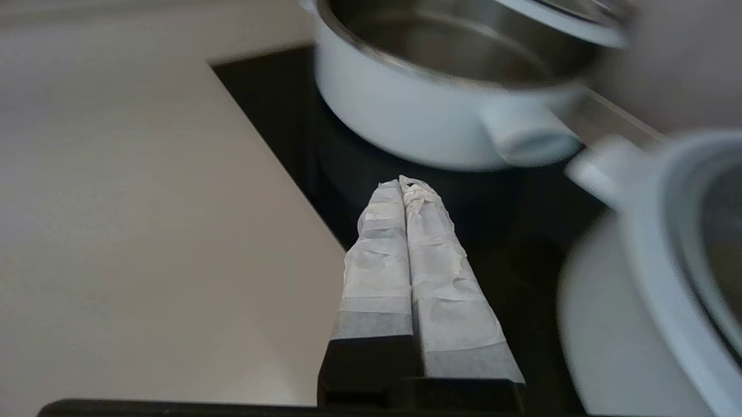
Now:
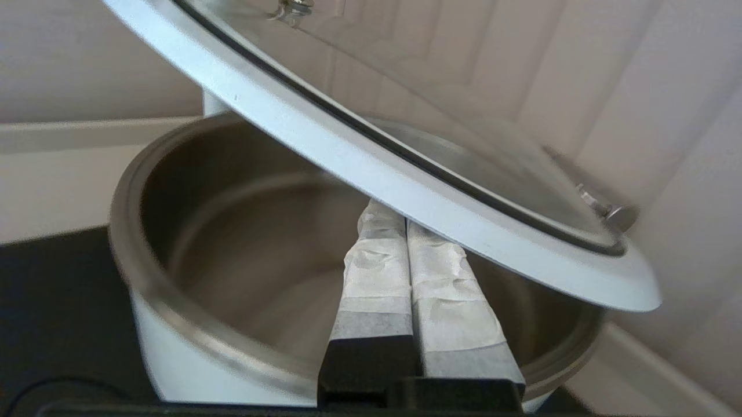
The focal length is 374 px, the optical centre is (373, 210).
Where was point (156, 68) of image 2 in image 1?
out of view
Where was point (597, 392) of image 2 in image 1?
[589, 138]
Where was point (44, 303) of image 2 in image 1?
[263, 83]
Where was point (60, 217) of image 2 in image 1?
[240, 42]
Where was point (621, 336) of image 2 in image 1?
[612, 106]
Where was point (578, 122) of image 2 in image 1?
out of view
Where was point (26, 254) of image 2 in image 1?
[237, 61]
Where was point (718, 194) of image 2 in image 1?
out of view
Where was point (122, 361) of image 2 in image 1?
[317, 107]
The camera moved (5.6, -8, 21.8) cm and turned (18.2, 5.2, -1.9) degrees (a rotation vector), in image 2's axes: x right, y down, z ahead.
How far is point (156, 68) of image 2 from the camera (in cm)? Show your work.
In image 1: out of view, so can't triangulate
Depth ≈ 50.0 cm
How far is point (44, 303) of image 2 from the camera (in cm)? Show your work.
In image 1: (263, 83)
Lens distortion: small
With the camera's turn undone = (263, 83) rotated by (-18.2, -5.2, 1.9) degrees = (234, 201)
Parallax in x = 234 − 44 = 190 px
Pixels from centre = 234 − 373 = -139 px
Depth = (focal length × move right − pixels from centre × move ahead) / parallax = (374 × 5.6 − (-139) × 21.8) / 190 = (2094.4 − (-3030.2)) / 190 = 5124.6 / 190 = 27.0 cm
